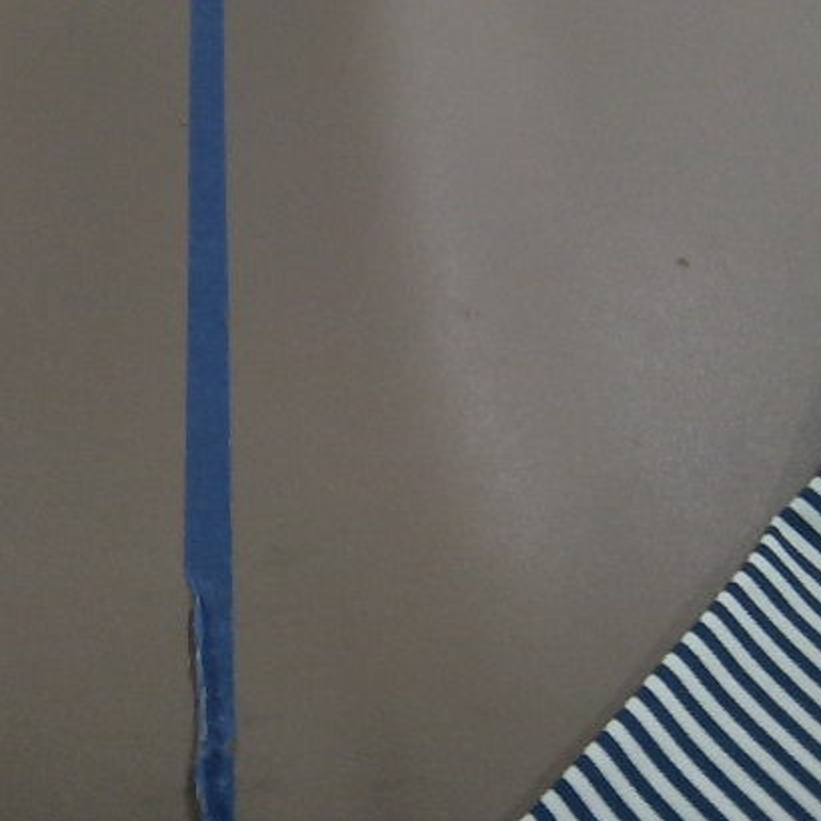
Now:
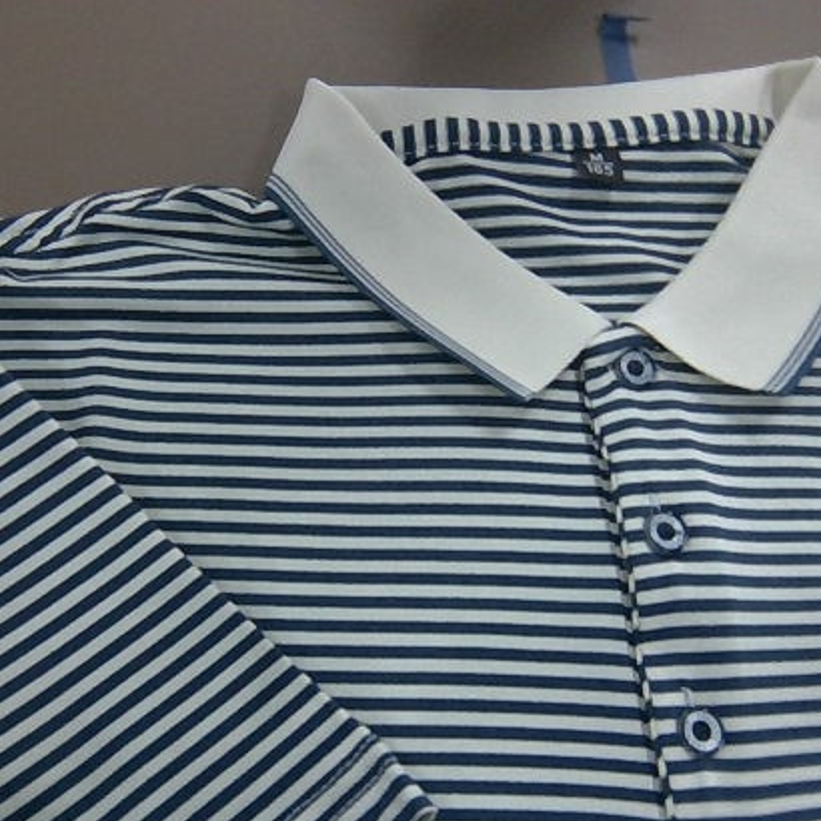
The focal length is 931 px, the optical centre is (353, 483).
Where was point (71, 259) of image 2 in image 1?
out of view
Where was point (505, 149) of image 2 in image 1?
out of view
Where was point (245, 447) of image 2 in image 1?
out of view
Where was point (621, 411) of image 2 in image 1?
out of view
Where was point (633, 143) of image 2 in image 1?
out of view
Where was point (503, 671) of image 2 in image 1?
out of view
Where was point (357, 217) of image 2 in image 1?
out of view
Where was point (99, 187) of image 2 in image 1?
out of view
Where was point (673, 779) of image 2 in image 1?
out of view
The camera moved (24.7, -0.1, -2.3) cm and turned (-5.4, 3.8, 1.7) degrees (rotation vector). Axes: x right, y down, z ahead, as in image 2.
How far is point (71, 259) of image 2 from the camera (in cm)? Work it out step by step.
In image 1: out of view, so can't triangulate
Depth by eye ≈ 26.1 cm
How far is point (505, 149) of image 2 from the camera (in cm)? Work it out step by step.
In image 1: out of view, so can't triangulate
Depth by eye ≈ 28.5 cm
